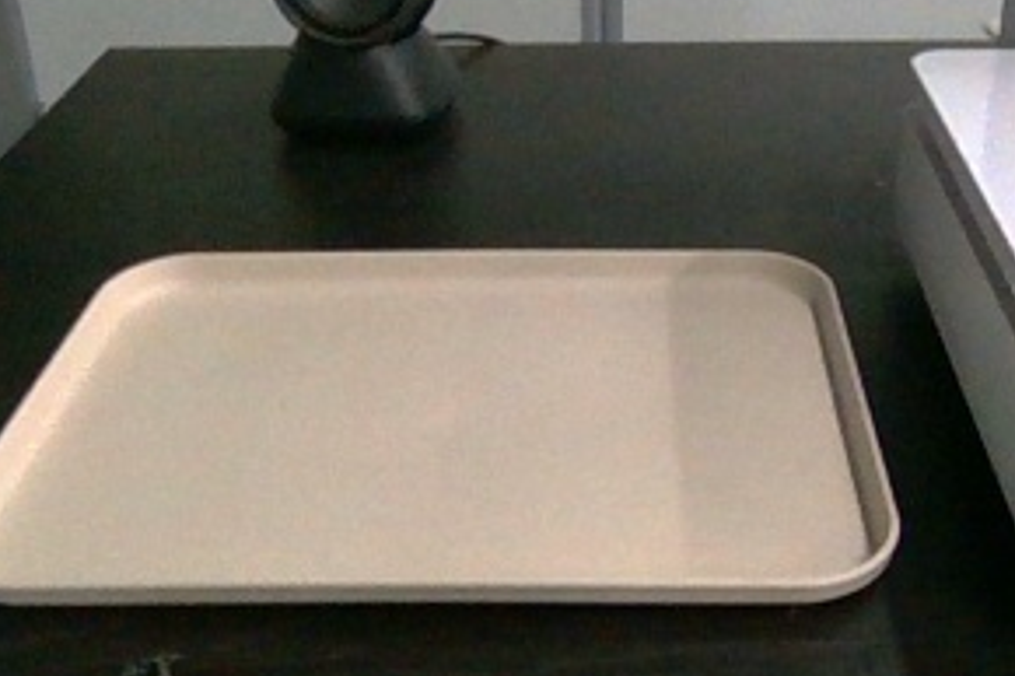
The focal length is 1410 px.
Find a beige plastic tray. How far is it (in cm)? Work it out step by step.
Pixel: (257, 425)
Endpoints: (5, 427), (869, 427)
Span in pixels = 869 - 5 = 864 px
Real span ≈ 30.2 cm
Depth = focal length · real span / span in pixels = 1410 · 30.2 / 864 = 49.3 cm
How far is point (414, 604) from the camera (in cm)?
42.9
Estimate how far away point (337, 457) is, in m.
0.493
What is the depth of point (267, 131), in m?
0.757
